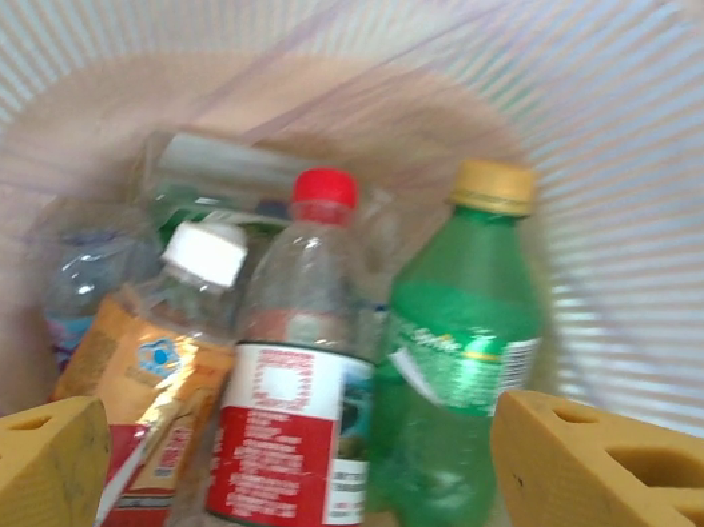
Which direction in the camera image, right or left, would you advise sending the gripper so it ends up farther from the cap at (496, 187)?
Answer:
left
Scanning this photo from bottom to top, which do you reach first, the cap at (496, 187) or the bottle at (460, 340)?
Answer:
the bottle
